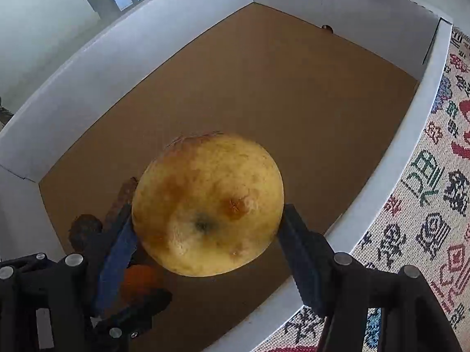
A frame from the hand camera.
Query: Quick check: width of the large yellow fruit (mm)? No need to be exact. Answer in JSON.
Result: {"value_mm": 69}
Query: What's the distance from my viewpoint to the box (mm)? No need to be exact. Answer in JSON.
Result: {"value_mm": 265}
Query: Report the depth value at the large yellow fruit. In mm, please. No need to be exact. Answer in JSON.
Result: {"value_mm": 97}
